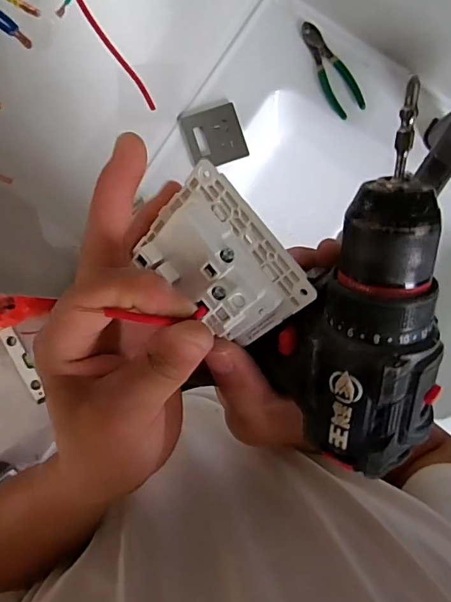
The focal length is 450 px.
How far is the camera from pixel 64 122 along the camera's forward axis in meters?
0.612

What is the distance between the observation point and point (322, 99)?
27.06 inches

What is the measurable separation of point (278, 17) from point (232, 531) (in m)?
0.705

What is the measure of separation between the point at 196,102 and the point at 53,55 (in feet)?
0.695

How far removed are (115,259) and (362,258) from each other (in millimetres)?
115

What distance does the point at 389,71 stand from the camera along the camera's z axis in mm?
686

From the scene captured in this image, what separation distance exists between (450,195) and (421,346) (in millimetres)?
601

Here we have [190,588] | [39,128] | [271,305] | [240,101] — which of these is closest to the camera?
[271,305]

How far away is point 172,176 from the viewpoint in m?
0.702

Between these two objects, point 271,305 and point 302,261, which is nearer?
point 271,305

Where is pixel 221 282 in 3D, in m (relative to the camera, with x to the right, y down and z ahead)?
(-0.002, -0.009, 0.213)

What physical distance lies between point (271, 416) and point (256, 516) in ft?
0.236

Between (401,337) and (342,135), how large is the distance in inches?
23.13

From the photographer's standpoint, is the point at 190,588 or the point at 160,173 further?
the point at 160,173

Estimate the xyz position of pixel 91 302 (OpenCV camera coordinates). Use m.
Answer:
(-0.058, 0.001, 0.195)

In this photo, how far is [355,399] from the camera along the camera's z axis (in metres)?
0.204

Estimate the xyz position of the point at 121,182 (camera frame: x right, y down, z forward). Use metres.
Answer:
(-0.049, -0.056, 0.212)

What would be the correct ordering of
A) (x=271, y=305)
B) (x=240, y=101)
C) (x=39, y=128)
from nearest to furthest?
(x=271, y=305) → (x=39, y=128) → (x=240, y=101)

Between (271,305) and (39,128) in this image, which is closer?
(271,305)

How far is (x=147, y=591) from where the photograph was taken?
0.236m

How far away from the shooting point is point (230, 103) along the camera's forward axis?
692mm

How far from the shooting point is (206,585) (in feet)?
0.773

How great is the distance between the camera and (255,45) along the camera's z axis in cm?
68.1
